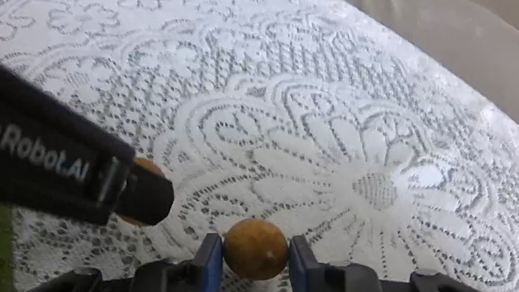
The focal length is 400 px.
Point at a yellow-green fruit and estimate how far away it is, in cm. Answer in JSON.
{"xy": [255, 244], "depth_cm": 13.9}
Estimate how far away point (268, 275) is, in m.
0.14
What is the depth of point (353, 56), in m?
0.39
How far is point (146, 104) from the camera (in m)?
0.25
